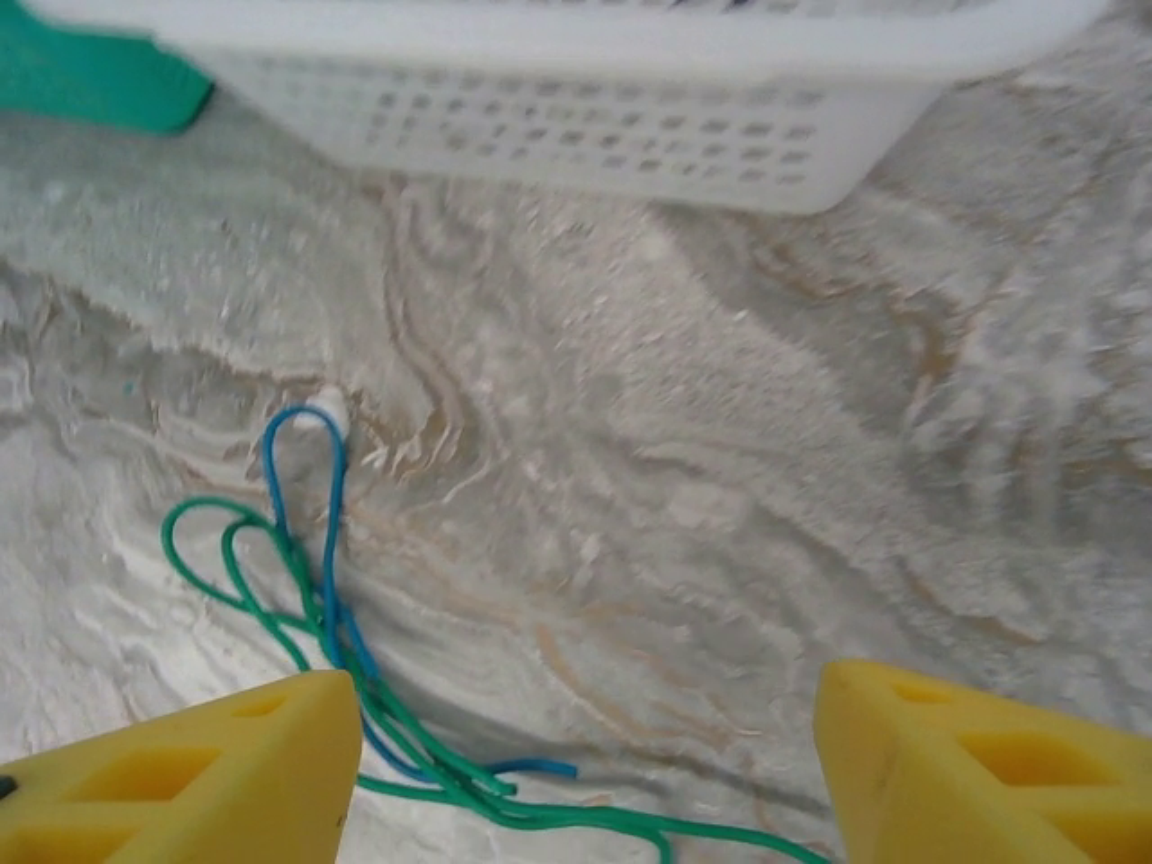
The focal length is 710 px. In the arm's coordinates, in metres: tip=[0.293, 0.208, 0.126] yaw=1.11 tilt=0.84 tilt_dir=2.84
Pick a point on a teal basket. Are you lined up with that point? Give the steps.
Teal basket: at (78, 76)
Where the gripper would land if it went straight down: (657, 708)
Offset right in the image ≈ -0.190 m
Offset up in the image ≈ 0.214 m
Image right, in the arm's axes = (cos(yaw), sin(yaw)) = (cos(1.11), sin(1.11)) = (0.445, 0.896)
Image up, in the arm's axes = (-sin(yaw), cos(yaw)) = (-0.896, 0.445)
Move = offset right × image right + offset up × image up = -0.190 × (0.445, 0.896) + 0.214 × (-0.896, 0.445) = (-0.276, -0.075) m
Goal = tip + move = (0.293, 0.208) + (-0.276, -0.075) = (0.017, 0.133) m
Distance to move = √((-0.276)² + (-0.075)²) = 0.286 m
Lined up (within 0.02 m)? 0.286 ≥ 0.02, so no
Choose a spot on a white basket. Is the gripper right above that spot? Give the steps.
White basket: at (753, 103)
Where the gripper would land if it went straight down: (657, 708)
Offset right in the image ≈ 0.037 m
Offset up in the image ≈ 0.129 m
Image right, in the arm's axes = (cos(yaw), sin(yaw)) = (cos(1.11), sin(1.11)) = (0.445, 0.896)
Image up, in the arm's axes = (-sin(yaw), cos(yaw)) = (-0.896, 0.445)
Move = offset right × image right + offset up × image up = 0.037 × (0.445, 0.896) + 0.129 × (-0.896, 0.445) = (-0.099, 0.091) m
Goal = tip + move = (0.293, 0.208) + (-0.099, 0.091) = (0.194, 0.299) m
Distance to move = √((-0.099)² + 0.091²) = 0.134 m
Lined up (within 0.02 m)? 0.134 ≥ 0.02, so no
